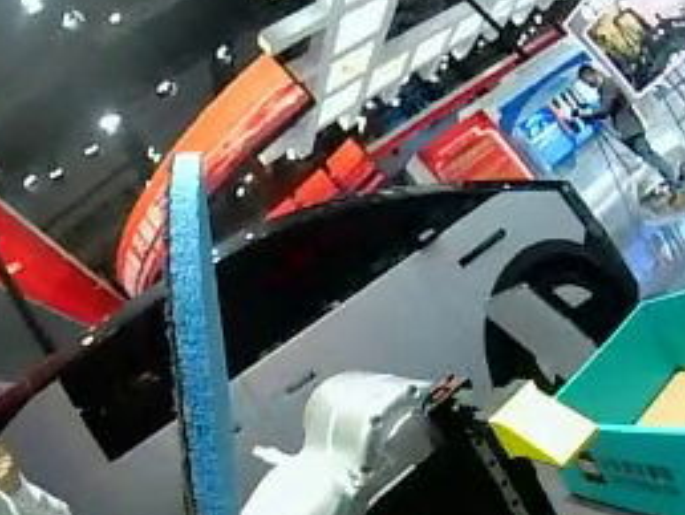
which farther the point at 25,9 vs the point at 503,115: The point at 503,115
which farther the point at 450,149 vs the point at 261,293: The point at 450,149
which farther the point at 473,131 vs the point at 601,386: The point at 473,131
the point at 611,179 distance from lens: 6.05 m
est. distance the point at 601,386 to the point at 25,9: 5.86 m
